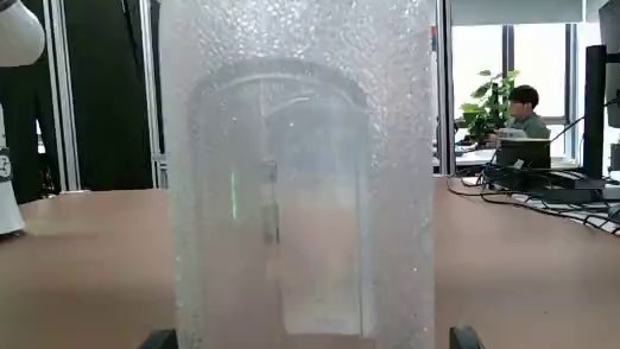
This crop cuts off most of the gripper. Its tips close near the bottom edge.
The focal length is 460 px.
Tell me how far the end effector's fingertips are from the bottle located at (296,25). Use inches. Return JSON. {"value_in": 3.9}
